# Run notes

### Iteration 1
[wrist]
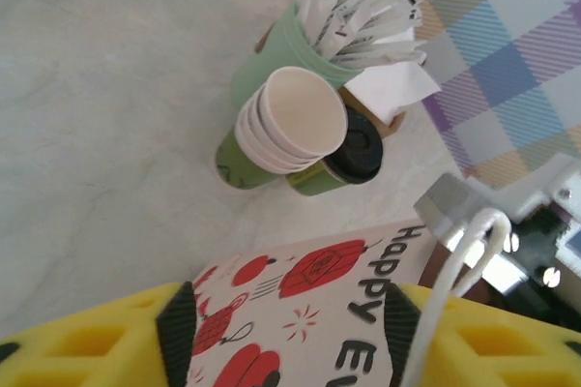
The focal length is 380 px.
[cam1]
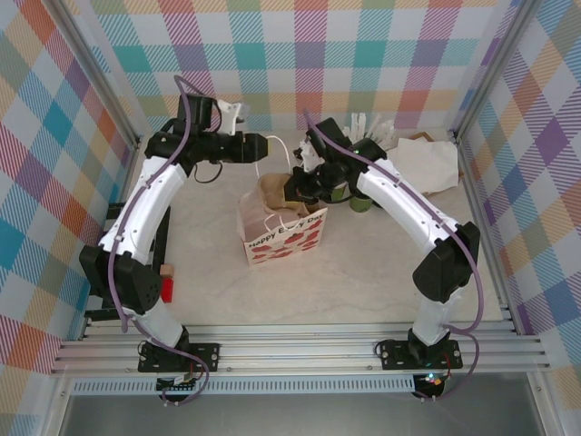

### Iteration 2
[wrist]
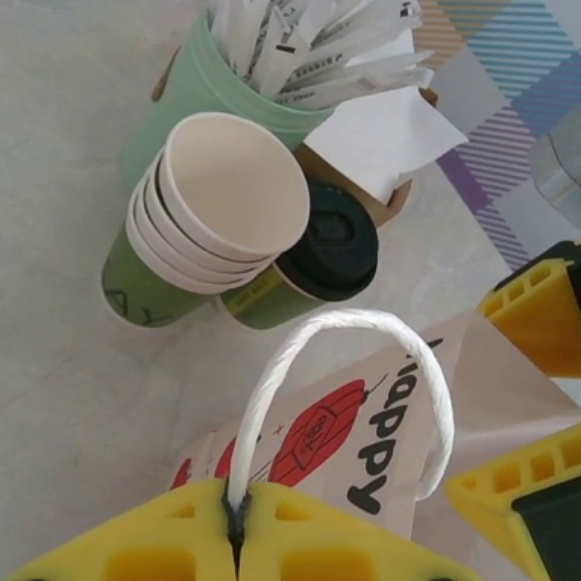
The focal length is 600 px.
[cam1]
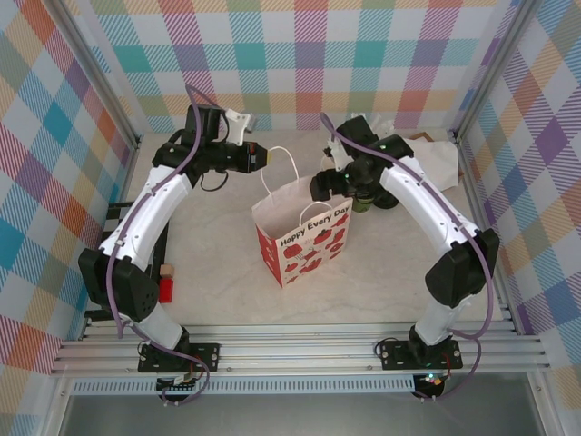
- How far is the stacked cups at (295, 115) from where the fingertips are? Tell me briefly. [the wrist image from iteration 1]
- Something like 11.7 inches.
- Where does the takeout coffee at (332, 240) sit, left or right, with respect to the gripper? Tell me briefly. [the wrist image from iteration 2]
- Looks like right.
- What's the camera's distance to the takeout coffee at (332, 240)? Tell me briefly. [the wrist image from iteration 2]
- 15.2 inches.
